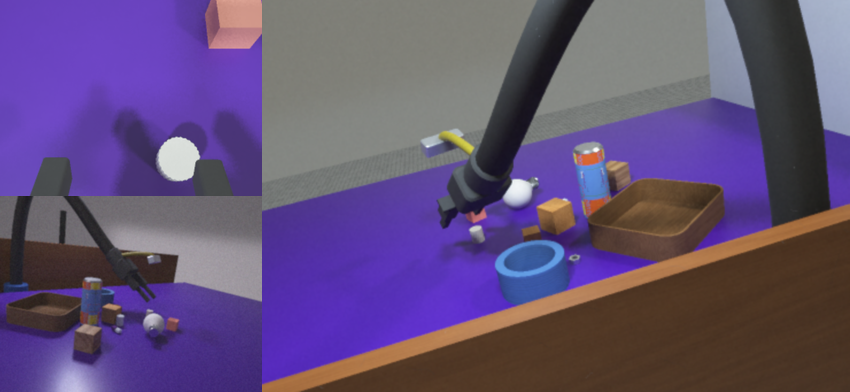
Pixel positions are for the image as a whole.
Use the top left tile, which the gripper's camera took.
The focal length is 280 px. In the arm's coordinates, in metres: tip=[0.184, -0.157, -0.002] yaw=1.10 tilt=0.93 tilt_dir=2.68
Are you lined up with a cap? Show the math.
Cap: at (177, 159)
Where the gripper would land if lowered straight down: (133, 173)
Error right in the image ≈ 0.024 m
Error up in the image ≈ 0.006 m
Image right, in the arm's axes = (cos(yaw), sin(yaw)) = (cos(1.10), sin(1.10)) = (0.454, 0.891)
Image up, in the arm's axes = (-sin(yaw), cos(yaw)) = (-0.891, 0.454)
Move = error right × image right + error up × image up = 0.024 × (0.454, 0.891) + 0.006 × (-0.891, 0.454) = (0.006, 0.024) m
Target = tip + move = (0.184, -0.157) + (0.006, 0.024) = (0.190, -0.133) m
Distance to move = √(0.006² + 0.024²) = 0.025 m
Lined up (within 0.02 m)? 0.025 ≥ 0.02, so no
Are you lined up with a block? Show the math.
Block: at (234, 19)
Where the gripper would land if lowered straight down: (133, 173)
Error right in the image ≈ 0.065 m
Error up in the image ≈ 0.093 m
Image right, in the arm's axes = (cos(yaw), sin(yaw)) = (cos(1.10), sin(1.10)) = (0.454, 0.891)
Image up, in the arm's axes = (-sin(yaw), cos(yaw)) = (-0.891, 0.454)
Move = error right × image right + error up × image up = 0.065 × (0.454, 0.891) + 0.093 × (-0.891, 0.454) = (-0.053, 0.100) m
Target = tip + move = (0.184, -0.157) + (-0.053, 0.100) = (0.131, -0.057) m
Distance to move = √((-0.053)² + 0.100²) = 0.113 m
Lined up (within 0.02 m)? 0.113 ≥ 0.02, so no
